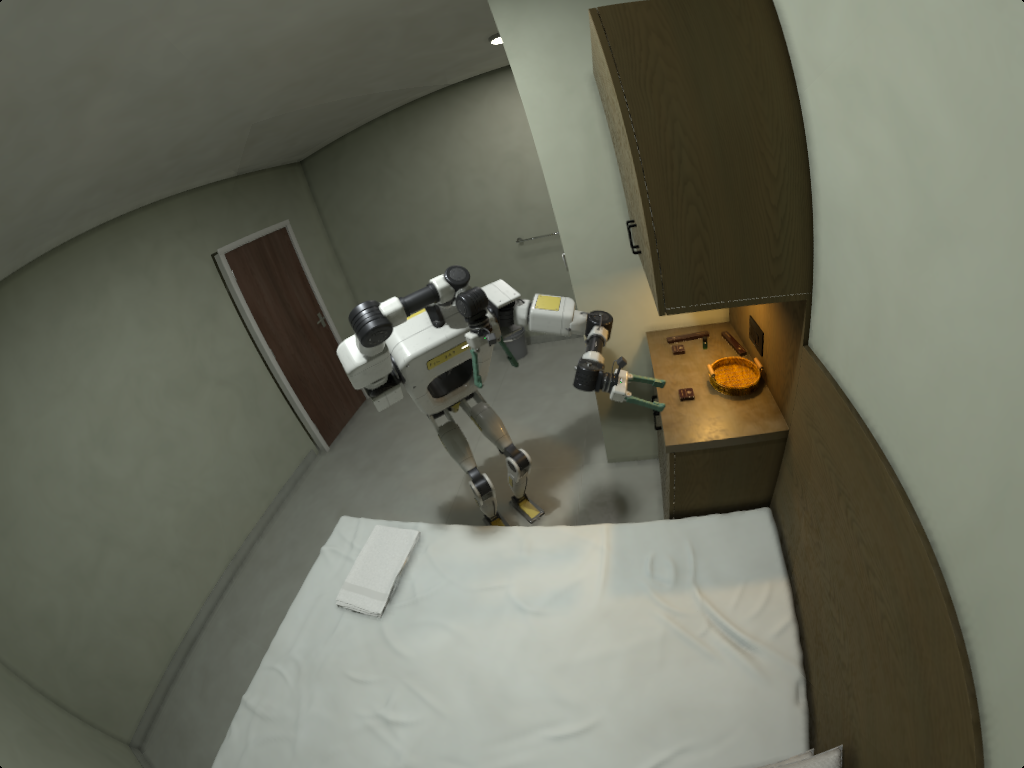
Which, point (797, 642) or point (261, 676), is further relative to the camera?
point (261, 676)

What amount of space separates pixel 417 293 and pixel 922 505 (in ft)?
4.116

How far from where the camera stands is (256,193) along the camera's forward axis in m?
2.688

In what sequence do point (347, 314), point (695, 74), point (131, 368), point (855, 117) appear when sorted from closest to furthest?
point (855, 117), point (695, 74), point (131, 368), point (347, 314)

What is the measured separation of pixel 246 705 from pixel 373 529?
1027 millimetres

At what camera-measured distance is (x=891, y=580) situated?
386mm

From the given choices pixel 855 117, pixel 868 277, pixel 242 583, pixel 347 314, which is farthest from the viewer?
pixel 347 314

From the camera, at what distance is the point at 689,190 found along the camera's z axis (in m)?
0.708

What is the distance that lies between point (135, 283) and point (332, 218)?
2.244 meters

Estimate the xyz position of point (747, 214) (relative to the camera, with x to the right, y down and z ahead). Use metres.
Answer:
(0.533, -0.384, 0.699)

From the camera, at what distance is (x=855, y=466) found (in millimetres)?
577

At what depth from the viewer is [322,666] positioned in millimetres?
1042

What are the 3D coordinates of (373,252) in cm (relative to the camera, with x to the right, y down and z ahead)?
(-144.1, -136.8, 367.0)

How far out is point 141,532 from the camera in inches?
60.32

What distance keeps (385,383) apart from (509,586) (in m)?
0.841

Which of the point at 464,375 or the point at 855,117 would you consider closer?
the point at 855,117

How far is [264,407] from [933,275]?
3672mm

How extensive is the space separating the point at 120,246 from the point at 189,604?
2.521 metres

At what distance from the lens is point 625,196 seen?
1.371 meters

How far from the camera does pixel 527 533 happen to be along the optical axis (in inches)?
55.37

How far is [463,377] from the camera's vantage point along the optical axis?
1724 millimetres

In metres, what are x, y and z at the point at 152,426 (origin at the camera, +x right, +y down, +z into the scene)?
(-2.409, 0.285, 1.770)
